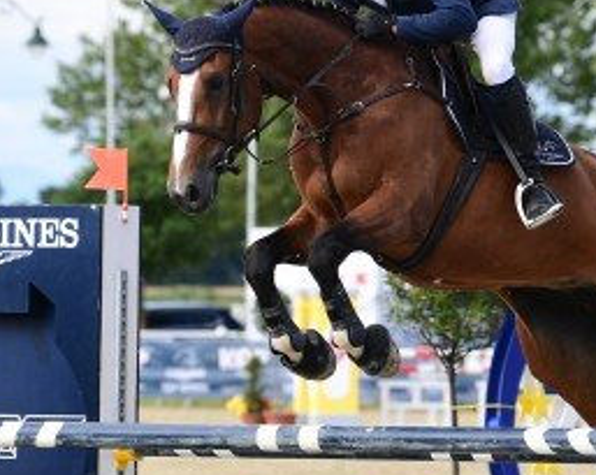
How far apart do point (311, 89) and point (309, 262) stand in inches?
26.0

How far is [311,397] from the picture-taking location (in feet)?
144

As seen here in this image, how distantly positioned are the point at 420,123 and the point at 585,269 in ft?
3.34

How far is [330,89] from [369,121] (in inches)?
5.9

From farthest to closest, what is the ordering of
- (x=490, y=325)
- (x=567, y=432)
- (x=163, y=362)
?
(x=163, y=362) → (x=490, y=325) → (x=567, y=432)

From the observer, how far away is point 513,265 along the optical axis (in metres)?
14.9

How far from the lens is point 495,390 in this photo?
69.7ft

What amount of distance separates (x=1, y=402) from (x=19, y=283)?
34cm

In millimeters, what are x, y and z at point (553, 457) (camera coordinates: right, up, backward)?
(596, -514, -12161)

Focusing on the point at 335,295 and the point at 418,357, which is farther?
the point at 418,357

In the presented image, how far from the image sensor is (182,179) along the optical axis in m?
13.8

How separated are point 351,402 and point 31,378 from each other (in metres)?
29.9

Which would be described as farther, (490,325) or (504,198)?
(490,325)

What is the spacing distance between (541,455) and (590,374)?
144 inches

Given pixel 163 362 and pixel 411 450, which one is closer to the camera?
pixel 411 450

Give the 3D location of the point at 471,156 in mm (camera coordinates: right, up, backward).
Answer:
(491, 229, -14720)

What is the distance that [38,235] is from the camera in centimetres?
1418

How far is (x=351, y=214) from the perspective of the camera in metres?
14.2

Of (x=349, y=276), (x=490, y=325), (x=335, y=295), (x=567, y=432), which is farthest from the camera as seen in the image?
(x=349, y=276)

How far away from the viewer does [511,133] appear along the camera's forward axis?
1476 cm

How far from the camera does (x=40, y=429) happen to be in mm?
13009

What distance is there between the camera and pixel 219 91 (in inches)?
552

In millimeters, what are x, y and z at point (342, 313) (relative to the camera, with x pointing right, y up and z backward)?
(121, -210, -14321)
